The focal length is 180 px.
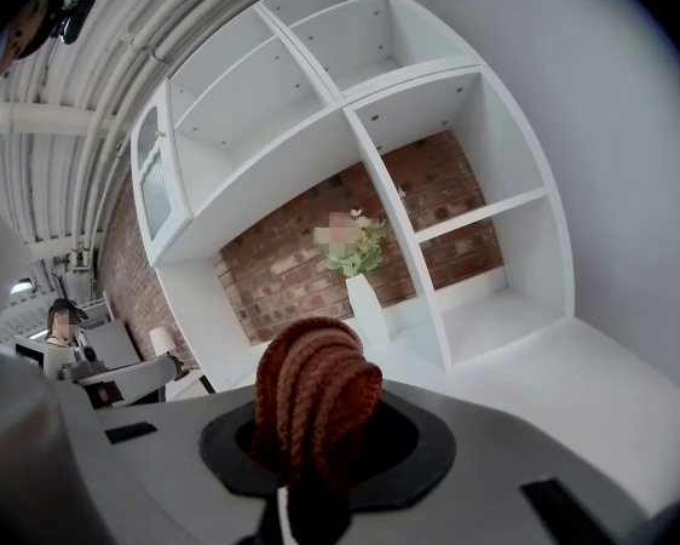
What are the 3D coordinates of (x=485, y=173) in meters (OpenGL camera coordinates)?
(0.358, 0.246, -0.358)

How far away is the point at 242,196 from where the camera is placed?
0.40 metres

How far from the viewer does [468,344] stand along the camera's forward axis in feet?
1.06

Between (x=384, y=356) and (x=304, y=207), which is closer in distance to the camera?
(x=384, y=356)

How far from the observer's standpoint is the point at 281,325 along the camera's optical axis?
0.73 m

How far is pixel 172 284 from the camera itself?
0.49 metres

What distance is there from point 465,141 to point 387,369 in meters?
0.60

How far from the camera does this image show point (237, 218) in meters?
0.50

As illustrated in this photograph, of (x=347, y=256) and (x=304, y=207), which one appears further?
(x=304, y=207)

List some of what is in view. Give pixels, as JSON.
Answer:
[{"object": "rust-red knitted cloth", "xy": [315, 395]}]

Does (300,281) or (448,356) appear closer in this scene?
(448,356)

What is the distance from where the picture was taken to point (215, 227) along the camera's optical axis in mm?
477

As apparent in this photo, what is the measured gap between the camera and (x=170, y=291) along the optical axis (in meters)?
0.47

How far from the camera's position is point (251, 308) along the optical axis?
2.495 ft

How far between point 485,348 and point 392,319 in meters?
0.29

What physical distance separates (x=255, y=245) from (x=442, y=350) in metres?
0.71

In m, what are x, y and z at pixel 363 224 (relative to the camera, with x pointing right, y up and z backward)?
(0.057, 0.115, -0.435)

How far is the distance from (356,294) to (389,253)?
200 millimetres
